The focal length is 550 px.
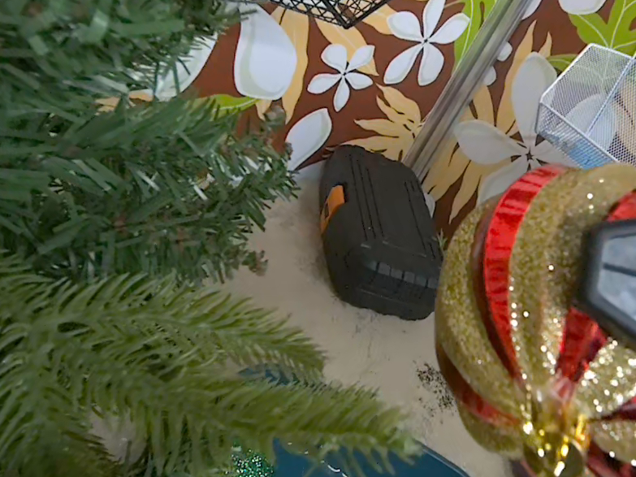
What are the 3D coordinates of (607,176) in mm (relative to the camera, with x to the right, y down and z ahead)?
(64, -13, 109)

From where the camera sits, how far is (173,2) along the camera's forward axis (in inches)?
5.16

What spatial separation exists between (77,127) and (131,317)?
52mm

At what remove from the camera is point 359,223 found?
25.60 inches

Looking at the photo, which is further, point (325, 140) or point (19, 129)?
point (325, 140)

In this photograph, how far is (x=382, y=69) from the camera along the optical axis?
74.0cm

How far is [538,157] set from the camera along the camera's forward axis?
74.1cm

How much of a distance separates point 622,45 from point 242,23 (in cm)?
46.5

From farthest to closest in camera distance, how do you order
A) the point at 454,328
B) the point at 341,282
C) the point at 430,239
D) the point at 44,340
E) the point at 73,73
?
the point at 430,239 > the point at 341,282 > the point at 44,340 > the point at 73,73 > the point at 454,328

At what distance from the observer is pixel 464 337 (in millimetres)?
116

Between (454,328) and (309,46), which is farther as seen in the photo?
(309,46)

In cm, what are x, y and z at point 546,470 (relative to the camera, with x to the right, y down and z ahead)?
(4.5, 4.3, 10.1)

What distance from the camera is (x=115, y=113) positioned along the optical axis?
178mm

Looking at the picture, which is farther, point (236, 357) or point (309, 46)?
point (309, 46)

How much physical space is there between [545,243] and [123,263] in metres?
0.13

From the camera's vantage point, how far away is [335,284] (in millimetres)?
653

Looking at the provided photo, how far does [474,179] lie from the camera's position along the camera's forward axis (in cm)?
83.6

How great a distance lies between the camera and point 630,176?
0.11 m

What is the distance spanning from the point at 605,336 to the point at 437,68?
2.470ft

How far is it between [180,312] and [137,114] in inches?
2.25

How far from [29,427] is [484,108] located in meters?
0.77

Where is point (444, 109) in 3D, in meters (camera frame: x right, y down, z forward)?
(0.204, -0.193, 0.841)

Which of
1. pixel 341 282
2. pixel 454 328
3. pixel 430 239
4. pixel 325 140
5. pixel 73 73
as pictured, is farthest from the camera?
pixel 325 140
